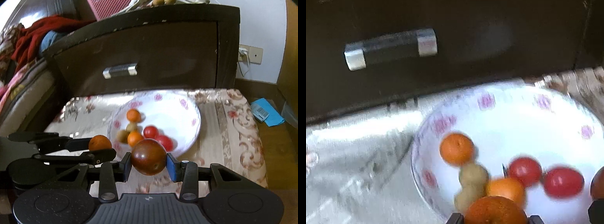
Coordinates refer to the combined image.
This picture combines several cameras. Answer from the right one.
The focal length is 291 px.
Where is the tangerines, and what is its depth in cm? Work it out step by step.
Location: (457, 149)
Opposite edges: (440, 156), (472, 142)
Size in the image = sqrt((472 - 440)^2 + (156 - 142)^2) = 35 px
Actual size: about 3.1 cm
Depth = focal length * actual size / size in the image = 291 * 3.1 / 35 = 25.8 cm
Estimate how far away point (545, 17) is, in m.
0.30
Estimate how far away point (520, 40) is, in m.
0.31
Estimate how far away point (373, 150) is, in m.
0.28
